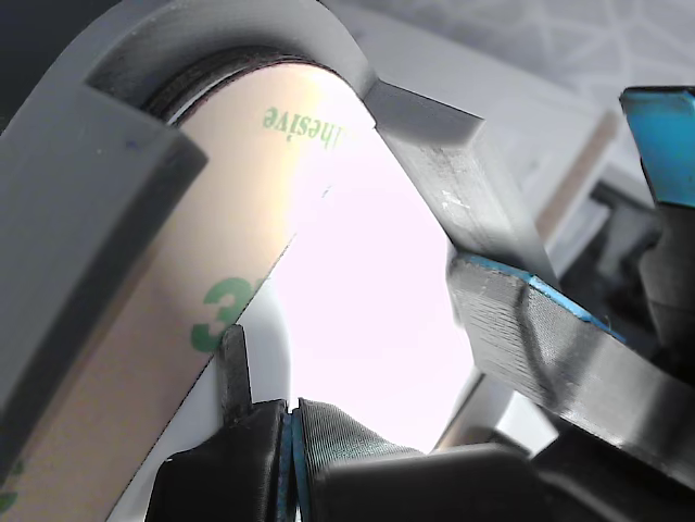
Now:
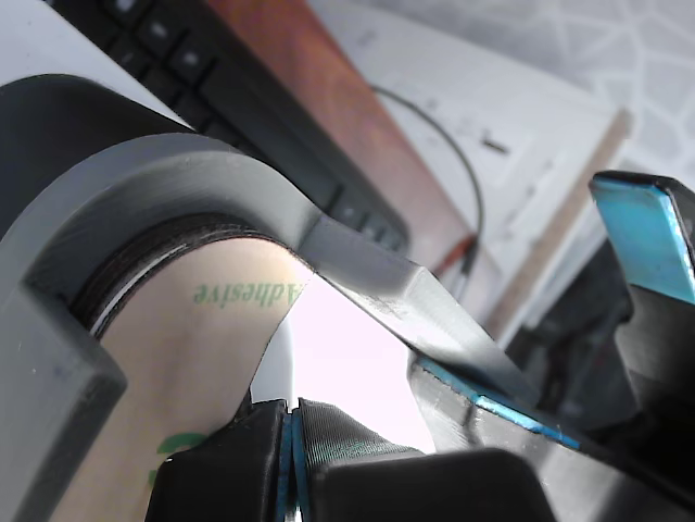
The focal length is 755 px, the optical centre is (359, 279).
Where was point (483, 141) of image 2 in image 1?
hidden
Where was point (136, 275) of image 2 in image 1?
[209, 84]
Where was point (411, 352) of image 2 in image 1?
[451, 248]
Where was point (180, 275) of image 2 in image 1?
[253, 91]
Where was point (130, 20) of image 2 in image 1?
out of view
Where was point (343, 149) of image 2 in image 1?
hidden
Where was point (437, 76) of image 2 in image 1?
[422, 76]
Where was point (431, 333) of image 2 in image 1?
[485, 204]
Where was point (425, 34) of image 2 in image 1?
[411, 34]
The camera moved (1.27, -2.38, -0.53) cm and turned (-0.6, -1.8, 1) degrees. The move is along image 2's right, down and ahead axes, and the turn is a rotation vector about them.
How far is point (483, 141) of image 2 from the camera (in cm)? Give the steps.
Same point in image 1: hidden, so can't triangulate
Estimated depth ≈ 174.7 cm
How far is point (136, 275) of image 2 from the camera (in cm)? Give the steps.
Same point in image 1: (209, 84)
Lens distortion: too large to triangulate
Estimated depth ≈ 9.3 cm
